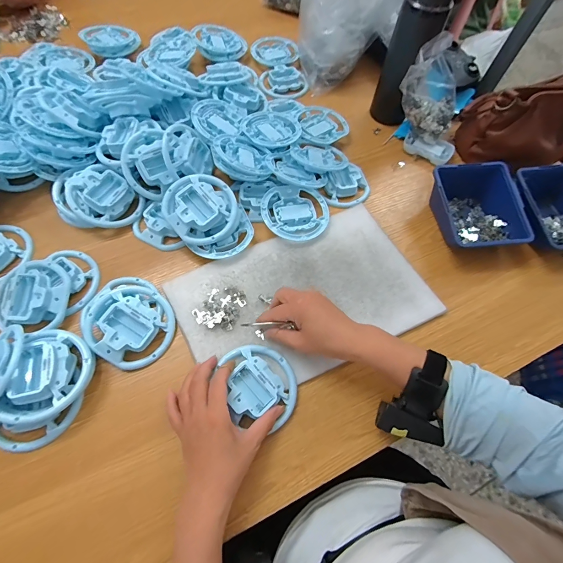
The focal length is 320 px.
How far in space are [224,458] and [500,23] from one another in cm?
259.7

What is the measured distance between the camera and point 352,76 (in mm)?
678

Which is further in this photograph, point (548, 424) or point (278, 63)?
point (278, 63)

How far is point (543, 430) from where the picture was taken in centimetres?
27.8

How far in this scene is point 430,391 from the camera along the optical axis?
324 millimetres

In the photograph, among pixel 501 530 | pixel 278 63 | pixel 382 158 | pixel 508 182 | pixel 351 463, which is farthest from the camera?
pixel 278 63

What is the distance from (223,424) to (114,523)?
157 millimetres

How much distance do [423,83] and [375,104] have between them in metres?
0.088

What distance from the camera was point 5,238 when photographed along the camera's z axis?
1.496 feet

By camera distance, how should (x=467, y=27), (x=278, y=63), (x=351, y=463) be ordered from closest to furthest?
(x=351, y=463), (x=278, y=63), (x=467, y=27)

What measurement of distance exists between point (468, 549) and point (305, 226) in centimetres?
39.7

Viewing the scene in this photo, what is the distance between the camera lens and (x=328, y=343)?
356 millimetres

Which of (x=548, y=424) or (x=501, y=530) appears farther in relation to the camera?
(x=548, y=424)

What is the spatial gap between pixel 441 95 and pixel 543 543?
2.101 ft

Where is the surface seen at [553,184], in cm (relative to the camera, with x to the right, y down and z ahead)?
(43.0, -15.3, 50.2)

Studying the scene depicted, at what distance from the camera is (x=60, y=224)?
1.604ft

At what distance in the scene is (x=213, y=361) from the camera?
0.389 meters

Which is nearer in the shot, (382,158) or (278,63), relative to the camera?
(382,158)

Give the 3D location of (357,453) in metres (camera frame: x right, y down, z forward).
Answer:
(0.088, 0.198, 0.366)

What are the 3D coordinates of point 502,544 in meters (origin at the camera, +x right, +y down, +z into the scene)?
(0.146, 0.173, 0.209)

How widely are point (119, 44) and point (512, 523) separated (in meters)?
0.922

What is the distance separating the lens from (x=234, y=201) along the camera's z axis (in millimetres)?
467

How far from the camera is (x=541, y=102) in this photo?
0.476 metres
